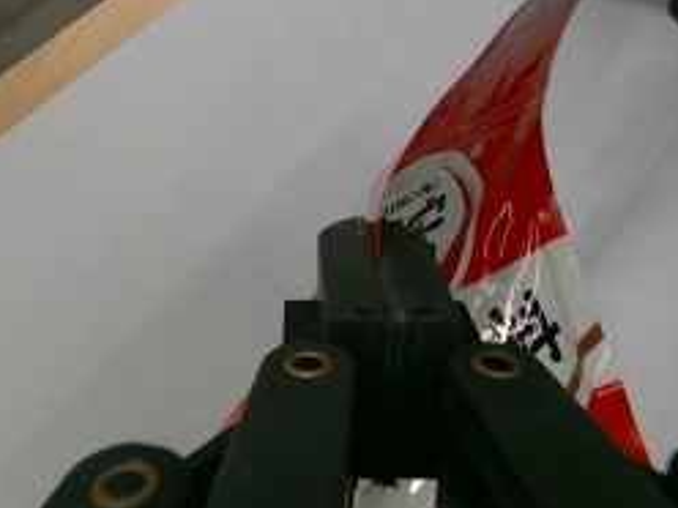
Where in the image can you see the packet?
(493, 181)

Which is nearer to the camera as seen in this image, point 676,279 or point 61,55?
point 676,279

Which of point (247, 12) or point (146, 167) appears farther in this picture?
point (247, 12)

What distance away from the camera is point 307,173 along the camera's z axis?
348mm

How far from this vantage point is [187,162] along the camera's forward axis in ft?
1.183

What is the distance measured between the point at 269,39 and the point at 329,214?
0.527 feet

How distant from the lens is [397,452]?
0.281 feet

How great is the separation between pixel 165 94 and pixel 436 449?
14.29 inches

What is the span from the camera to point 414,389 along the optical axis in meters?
0.084

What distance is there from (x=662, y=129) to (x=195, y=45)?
1.008 ft

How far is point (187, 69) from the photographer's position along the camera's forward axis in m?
0.405

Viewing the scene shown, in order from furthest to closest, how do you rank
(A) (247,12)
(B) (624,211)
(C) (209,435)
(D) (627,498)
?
(A) (247,12), (B) (624,211), (C) (209,435), (D) (627,498)

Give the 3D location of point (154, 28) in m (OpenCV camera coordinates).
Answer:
(-0.139, -0.170, 0.433)

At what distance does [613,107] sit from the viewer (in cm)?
35.4

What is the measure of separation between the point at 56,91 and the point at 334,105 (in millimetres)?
222

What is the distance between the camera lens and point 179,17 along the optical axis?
0.436m

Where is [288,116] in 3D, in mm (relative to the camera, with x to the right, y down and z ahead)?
(-33, -88, 374)

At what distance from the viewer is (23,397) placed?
0.291 meters
